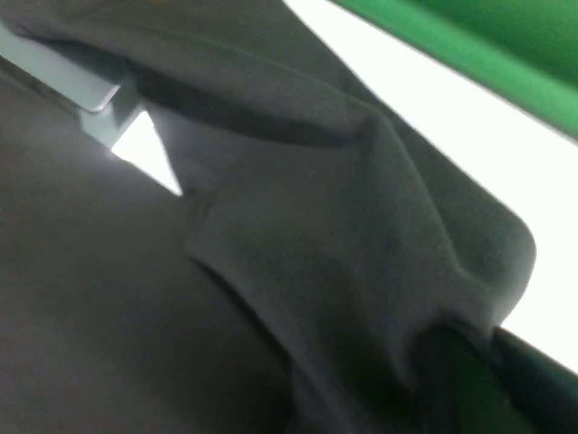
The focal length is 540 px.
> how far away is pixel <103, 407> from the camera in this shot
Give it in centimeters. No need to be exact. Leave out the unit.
21
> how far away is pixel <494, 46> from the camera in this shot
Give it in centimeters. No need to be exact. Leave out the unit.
22
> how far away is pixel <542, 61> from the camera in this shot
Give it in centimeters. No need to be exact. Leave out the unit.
22
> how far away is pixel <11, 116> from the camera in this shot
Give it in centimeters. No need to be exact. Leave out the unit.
25
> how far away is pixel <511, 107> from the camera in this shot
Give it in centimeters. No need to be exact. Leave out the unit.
22
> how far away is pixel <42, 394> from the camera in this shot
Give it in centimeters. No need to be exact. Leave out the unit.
21
